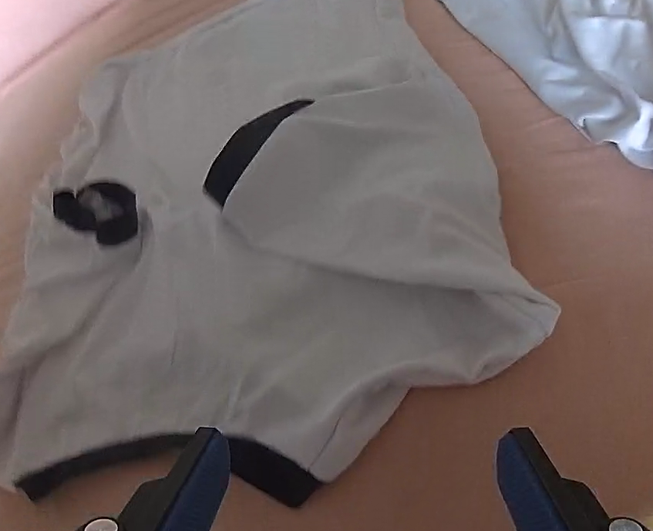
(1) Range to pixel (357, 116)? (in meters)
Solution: 0.233 m
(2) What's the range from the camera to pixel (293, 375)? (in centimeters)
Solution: 19.6 cm
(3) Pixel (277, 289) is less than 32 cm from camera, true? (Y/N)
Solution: Y
